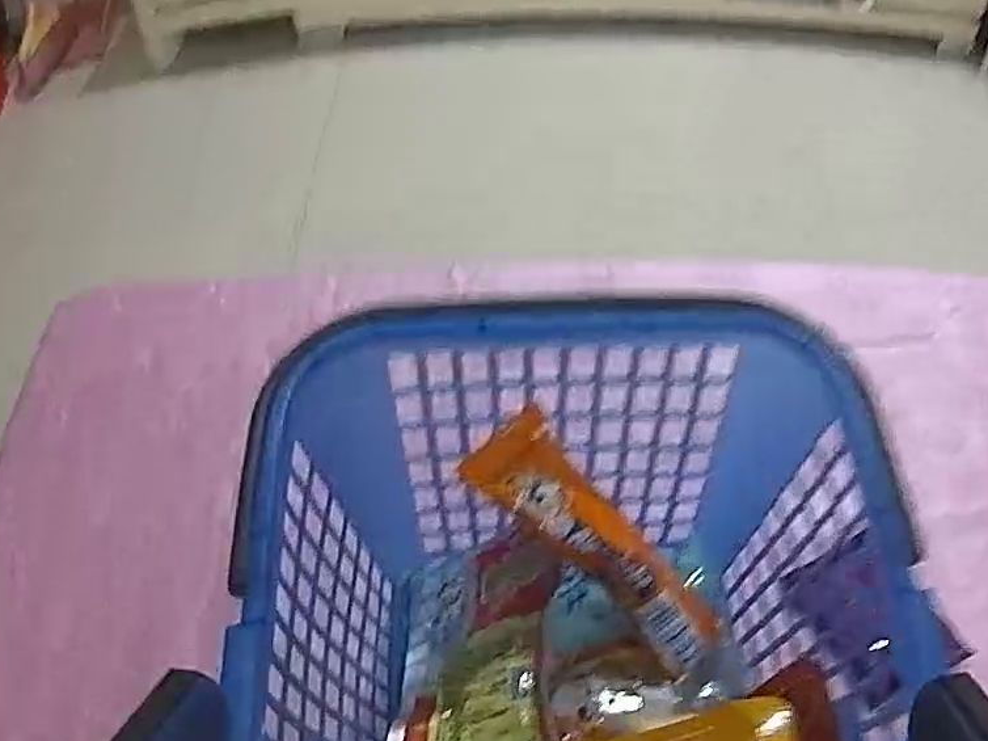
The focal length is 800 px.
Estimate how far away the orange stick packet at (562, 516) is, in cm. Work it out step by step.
True size ≈ 10.0 cm
Edge pixels: (492, 434), (693, 669)
Size in the image = √((693 - 492)² + (669 - 434)²) = 309 px
Depth = focal length · true size / size in the image = 800 · 10.0 / 309 = 25.9 cm
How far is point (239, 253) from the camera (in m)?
1.042
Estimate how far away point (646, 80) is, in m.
1.290
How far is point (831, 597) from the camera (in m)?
0.230
